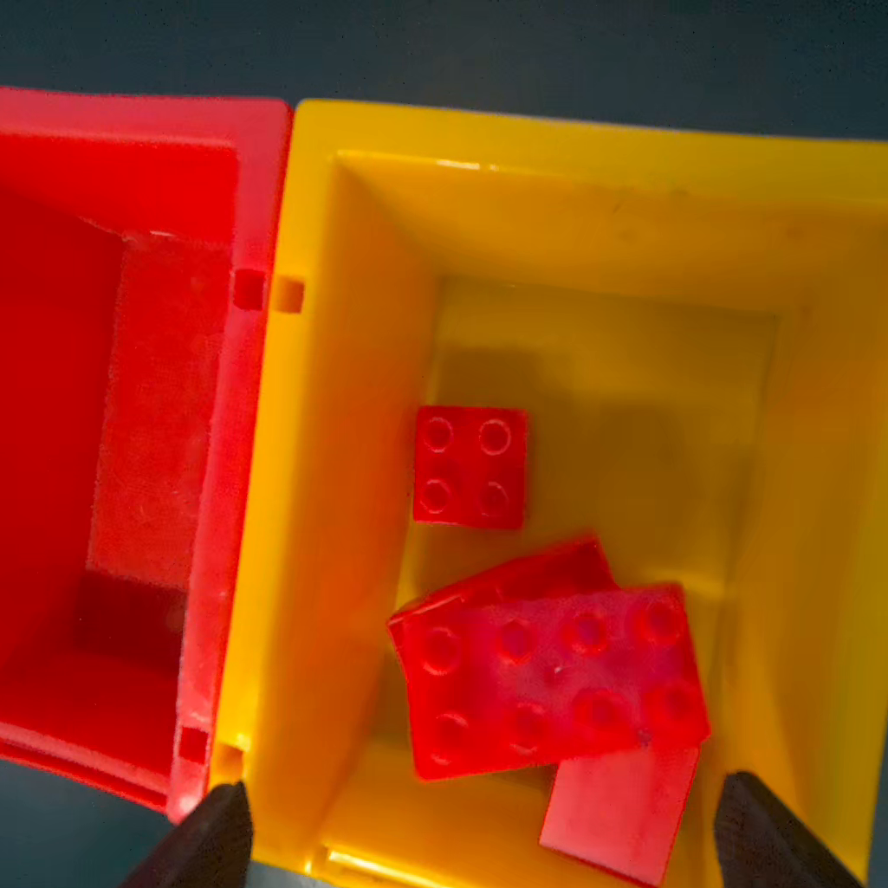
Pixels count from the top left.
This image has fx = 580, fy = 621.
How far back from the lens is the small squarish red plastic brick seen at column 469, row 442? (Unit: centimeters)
16.1 cm
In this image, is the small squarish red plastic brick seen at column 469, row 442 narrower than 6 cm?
yes
